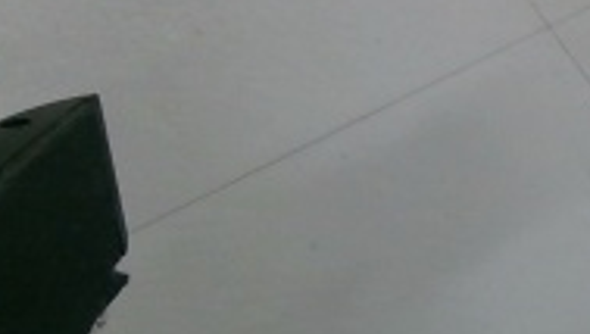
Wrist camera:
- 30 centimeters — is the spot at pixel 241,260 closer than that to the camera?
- yes
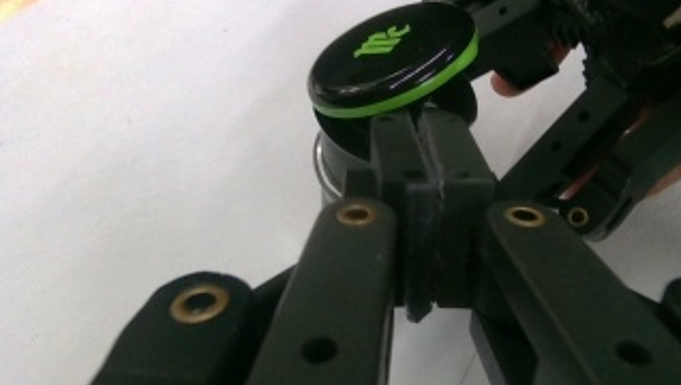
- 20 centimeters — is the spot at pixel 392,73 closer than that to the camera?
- yes
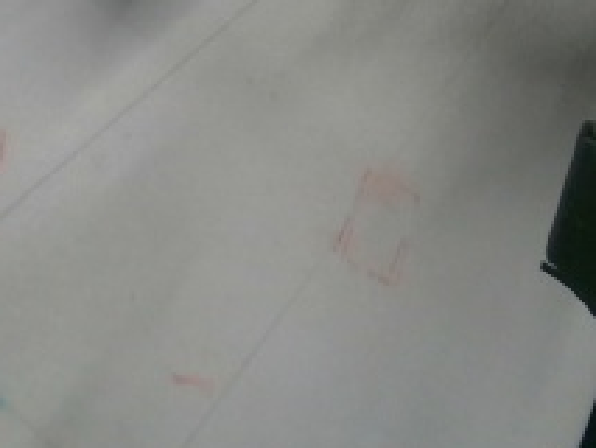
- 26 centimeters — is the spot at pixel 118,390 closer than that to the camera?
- yes
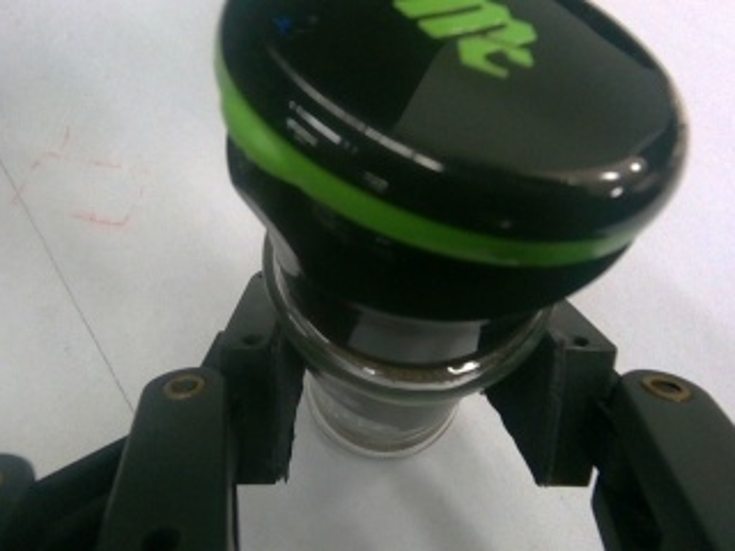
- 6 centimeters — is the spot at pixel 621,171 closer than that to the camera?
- yes
